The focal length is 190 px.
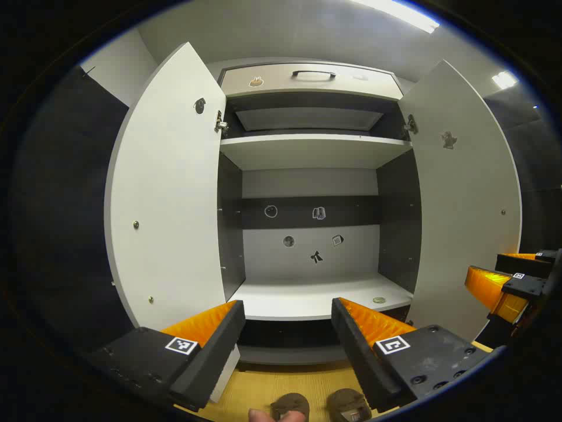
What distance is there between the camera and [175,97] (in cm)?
19.4

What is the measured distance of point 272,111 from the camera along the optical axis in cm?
51.1

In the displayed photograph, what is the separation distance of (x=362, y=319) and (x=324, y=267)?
58.3 centimetres

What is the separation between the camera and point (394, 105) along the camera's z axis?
38.7cm

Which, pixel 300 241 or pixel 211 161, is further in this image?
pixel 300 241

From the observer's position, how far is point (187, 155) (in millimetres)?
263

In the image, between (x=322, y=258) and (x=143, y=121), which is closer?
(x=143, y=121)

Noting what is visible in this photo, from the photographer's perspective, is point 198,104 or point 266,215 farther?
point 266,215

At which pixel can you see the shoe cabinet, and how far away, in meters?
(312,152), 0.484 meters

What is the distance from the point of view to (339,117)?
540 mm

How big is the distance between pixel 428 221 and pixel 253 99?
551mm

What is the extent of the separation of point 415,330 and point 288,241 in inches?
23.66

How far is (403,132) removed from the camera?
38.4 centimetres

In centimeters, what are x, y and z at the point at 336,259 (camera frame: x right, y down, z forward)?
(20.3, 20.4, 64.6)

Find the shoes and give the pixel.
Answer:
[348, 405]

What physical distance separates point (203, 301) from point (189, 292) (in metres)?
0.05

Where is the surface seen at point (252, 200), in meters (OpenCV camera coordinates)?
(-0.102, -0.042, 0.668)

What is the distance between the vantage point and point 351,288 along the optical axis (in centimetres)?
50.2

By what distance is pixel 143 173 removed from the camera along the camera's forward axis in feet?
0.55

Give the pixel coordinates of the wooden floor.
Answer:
(264, 387)
